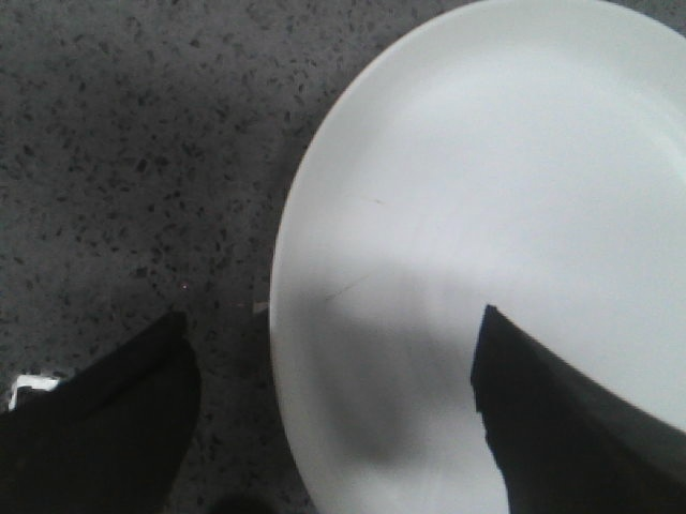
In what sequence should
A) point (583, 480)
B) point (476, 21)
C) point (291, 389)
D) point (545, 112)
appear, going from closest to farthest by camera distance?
point (583, 480) < point (291, 389) < point (476, 21) < point (545, 112)

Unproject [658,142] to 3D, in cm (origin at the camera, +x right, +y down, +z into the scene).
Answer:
(11.1, -3.2, 18.6)

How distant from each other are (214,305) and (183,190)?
34 millimetres

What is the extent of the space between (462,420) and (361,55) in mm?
117

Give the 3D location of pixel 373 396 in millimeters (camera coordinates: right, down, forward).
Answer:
(9, 48, 154)

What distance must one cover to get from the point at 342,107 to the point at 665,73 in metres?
0.117

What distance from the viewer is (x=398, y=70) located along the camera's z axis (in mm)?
149

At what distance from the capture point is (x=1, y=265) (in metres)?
0.135

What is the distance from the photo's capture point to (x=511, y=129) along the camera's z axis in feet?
0.577

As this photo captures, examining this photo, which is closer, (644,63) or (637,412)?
(637,412)

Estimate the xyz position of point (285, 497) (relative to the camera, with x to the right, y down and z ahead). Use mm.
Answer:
(-16, 72, 144)

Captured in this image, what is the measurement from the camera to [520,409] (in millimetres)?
94

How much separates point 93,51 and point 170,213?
0.050 m

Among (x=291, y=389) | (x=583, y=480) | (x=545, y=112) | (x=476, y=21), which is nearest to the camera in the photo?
(x=583, y=480)

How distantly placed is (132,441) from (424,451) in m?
0.095

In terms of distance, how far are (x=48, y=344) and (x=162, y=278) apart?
32 mm

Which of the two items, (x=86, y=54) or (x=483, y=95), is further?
(x=483, y=95)

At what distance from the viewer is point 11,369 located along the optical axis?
0.133 meters

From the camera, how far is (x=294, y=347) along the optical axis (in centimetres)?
13.9

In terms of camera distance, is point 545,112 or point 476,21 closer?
point 476,21

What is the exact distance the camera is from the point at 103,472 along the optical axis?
0.255ft

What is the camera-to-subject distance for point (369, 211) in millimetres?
159

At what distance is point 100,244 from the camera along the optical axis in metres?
0.141
